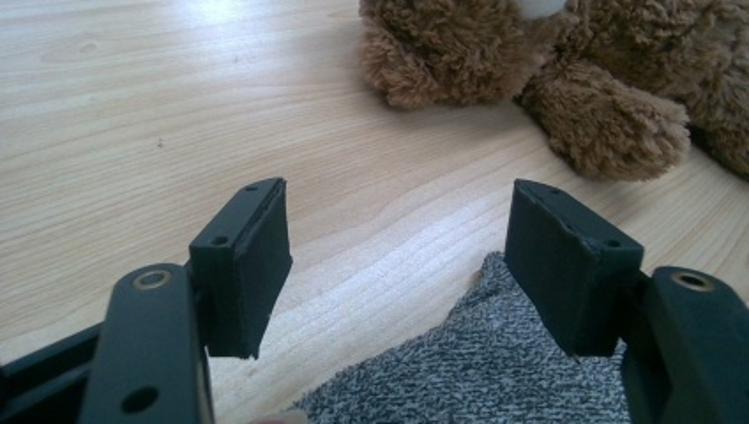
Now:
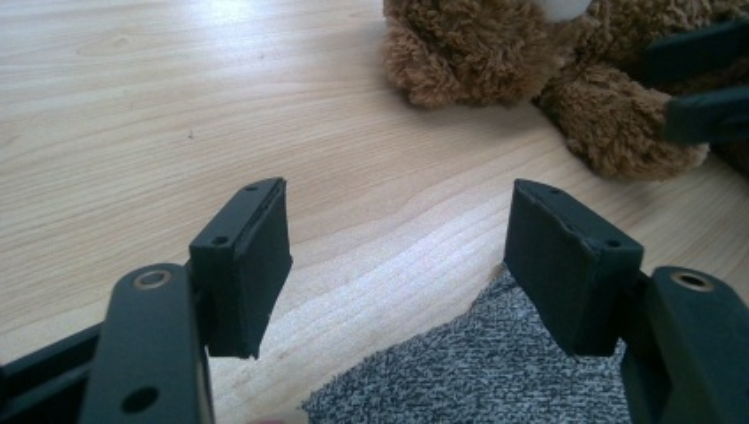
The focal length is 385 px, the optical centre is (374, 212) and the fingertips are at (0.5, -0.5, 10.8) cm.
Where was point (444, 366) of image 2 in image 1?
[416, 382]
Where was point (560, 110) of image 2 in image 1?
[542, 109]
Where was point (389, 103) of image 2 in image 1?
[366, 105]
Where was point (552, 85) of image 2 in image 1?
[533, 84]
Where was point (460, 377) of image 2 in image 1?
[433, 392]
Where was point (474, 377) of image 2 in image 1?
[447, 391]
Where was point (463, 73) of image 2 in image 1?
[441, 73]
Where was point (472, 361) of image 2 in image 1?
[445, 375]
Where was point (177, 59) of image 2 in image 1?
[147, 64]
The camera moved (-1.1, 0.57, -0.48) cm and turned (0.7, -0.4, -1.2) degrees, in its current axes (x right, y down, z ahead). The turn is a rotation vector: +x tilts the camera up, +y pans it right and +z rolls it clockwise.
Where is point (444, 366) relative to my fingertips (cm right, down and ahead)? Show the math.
In image 1: (416, 382)
Lens distortion: small
Without the rotation = (416, 382) rotated by (-0.7, 0.4, 1.2) degrees = (415, 389)
Shift in x = 415 - 444 = -29 px
Pixels from centre = 415 - 374 = 41 px
Depth = (focal length * move right - pixels from centre * move ahead) / shift = (385 * (-1.1) - 41 * (-0.48)) / (-29) = (-423.5 - (-19.68)) / (-29) = -403.82 / (-29) = 13.9 cm
Right of the camera = (x - centre x) * depth / focal length = (444 - 374) * 13.9 / 385 = 2.5 cm
Down from the camera = (y - centre y) * depth / focal length = (366 - 212) * 13.9 / 385 = 5.6 cm
Offset = (right, down, depth) - fingertips = (2.5, 5.6, 13.9) - (0.5, -0.5, 10.8) = (2.0, 6.1, 3.1) cm
Would closing now pinch that exact spot? no
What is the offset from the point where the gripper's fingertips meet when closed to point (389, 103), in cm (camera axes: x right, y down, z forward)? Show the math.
In image 1: (366, 105)
Lens distortion: small
Without the rotation = (366, 105) rotated by (-0.7, 0.4, 1.2) degrees = (371, 110)
Shift in x = 371 - 389 = -18 px
Pixels from centre = 371 - 374 = -3 px
Depth = (focal length * move right - pixels from centre * move ahead) / shift = (385 * (-1.1) - (-3) * (-0.48)) / (-18) = (-423.5 - 1.44) / (-18) = -424.94 / (-18) = 23.6 cm
Right of the camera = (x - centre x) * depth / focal length = (389 - 374) * 23.6 / 385 = 0.9 cm
Down from the camera = (y - centre y) * depth / focal length = (103 - 212) * 23.6 / 385 = -6.7 cm
Offset = (right, down, depth) - fingertips = (0.9, -6.7, 23.6) - (0.5, -0.5, 10.8) = (0.4, -6.2, 12.8) cm
Would closing now pinch that exact spot? no
